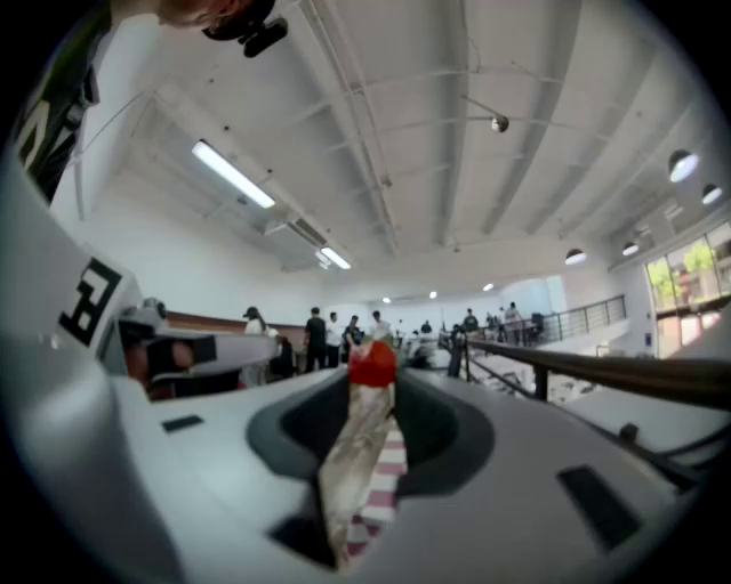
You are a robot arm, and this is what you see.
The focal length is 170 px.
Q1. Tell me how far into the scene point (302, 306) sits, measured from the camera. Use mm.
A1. 4722 millimetres.

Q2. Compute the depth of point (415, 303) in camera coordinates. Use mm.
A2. 6052 millimetres.

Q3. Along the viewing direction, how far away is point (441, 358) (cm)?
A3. 208.3 centimetres.

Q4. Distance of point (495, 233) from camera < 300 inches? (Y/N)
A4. Y.

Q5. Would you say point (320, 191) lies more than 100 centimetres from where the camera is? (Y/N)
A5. Y.

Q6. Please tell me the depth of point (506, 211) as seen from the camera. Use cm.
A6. 311.4 centimetres.

